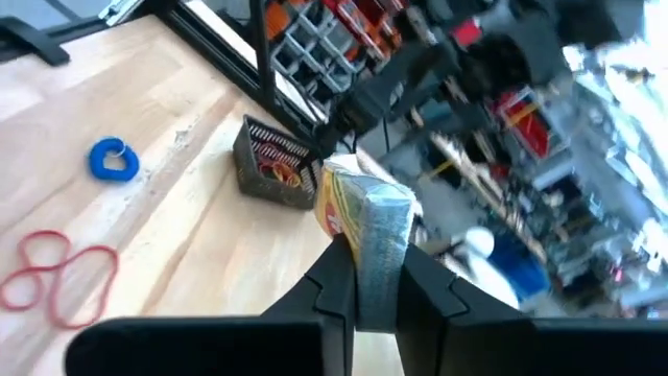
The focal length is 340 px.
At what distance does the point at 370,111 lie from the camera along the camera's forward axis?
592mm

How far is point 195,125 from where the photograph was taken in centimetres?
45.8

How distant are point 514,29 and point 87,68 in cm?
44.8

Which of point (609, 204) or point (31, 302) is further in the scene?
point (609, 204)

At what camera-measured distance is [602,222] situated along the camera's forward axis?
4.27m

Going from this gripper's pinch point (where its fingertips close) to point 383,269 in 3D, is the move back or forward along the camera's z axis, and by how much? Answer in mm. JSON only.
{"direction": "back", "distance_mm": 27}

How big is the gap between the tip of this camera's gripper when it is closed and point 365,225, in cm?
3.1

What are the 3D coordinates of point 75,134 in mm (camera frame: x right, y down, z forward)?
(-251, -54, 324)

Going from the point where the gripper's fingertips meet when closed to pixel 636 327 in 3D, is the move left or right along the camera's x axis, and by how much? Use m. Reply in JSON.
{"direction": "right", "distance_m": 0.020}

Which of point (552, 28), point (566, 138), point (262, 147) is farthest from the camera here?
point (566, 138)

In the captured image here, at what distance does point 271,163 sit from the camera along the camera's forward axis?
1.730ft

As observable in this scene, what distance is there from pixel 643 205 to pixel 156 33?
5364 mm

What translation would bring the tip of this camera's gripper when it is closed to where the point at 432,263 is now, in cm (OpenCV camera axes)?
(1.2, -0.1, -3.0)

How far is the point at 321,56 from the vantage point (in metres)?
2.05

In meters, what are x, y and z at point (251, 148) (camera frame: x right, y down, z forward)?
(-0.110, -0.053, 0.437)

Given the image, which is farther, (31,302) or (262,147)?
(262,147)

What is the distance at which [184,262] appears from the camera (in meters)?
0.33

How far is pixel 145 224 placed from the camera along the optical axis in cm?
32.4

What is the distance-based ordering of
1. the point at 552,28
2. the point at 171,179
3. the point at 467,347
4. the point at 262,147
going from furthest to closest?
the point at 262,147 > the point at 171,179 > the point at 552,28 > the point at 467,347

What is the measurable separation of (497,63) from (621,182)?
5.02 m

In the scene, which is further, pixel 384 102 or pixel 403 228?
pixel 384 102

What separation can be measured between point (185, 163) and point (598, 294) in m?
5.65

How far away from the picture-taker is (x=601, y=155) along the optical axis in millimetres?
4062

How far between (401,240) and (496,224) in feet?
10.03

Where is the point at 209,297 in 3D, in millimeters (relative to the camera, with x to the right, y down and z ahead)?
(-124, 104, 329)

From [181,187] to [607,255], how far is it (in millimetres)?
5490

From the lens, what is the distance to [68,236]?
0.886 feet
